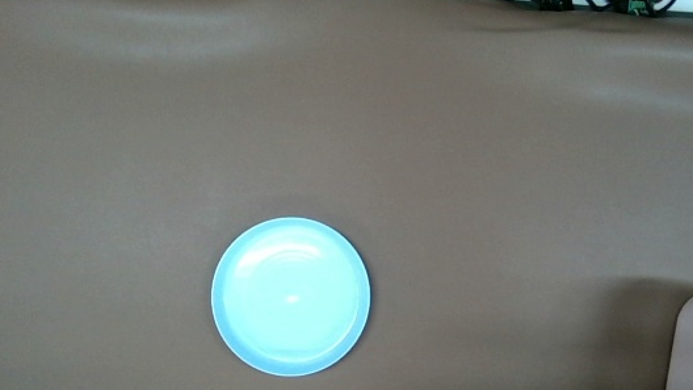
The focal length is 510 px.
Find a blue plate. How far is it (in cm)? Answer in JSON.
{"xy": [289, 282], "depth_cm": 60.6}
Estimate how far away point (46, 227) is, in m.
0.611
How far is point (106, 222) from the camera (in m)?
0.612
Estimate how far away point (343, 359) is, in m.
0.609
